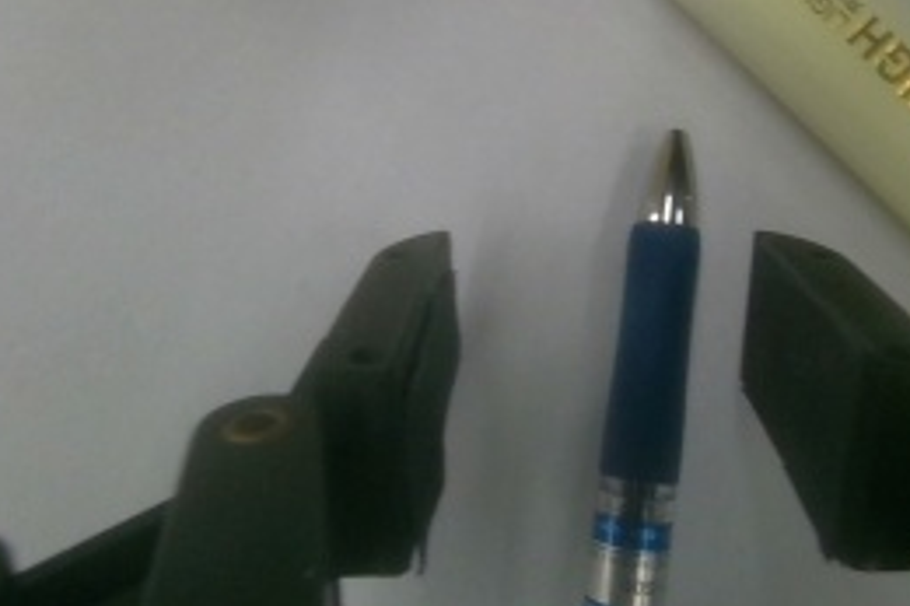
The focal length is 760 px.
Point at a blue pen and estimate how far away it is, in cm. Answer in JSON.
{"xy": [638, 439], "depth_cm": 11.0}
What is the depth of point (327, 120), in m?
0.130
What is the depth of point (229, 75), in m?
0.131
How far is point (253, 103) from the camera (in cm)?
13.0
